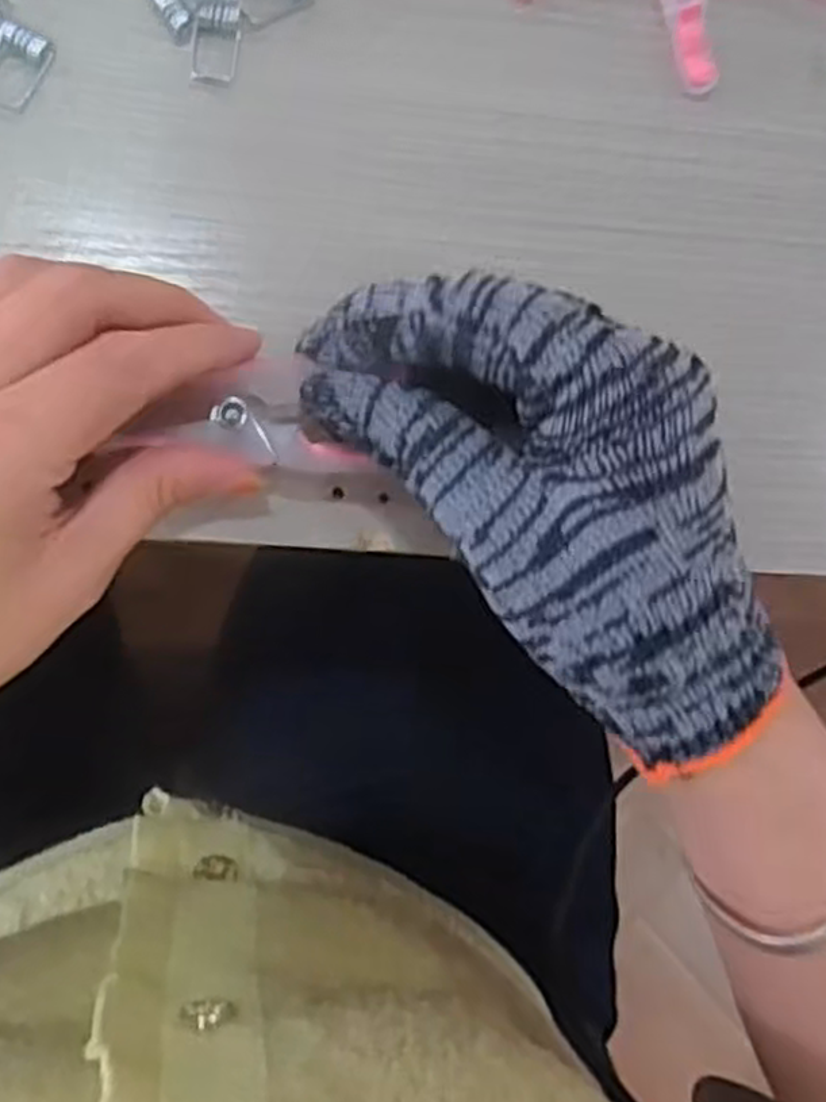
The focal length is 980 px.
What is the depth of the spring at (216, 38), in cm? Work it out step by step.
Endpoints: (222, 0), (210, 85)
Actual size: about 2.5 cm
Size in pixels = sqrt((222 - 210)^2 + (85 - 0)^2) = 86 px
Depth = focal length * actual size / size in pixels = 980 * 2.5 / 86 = 28.5 cm
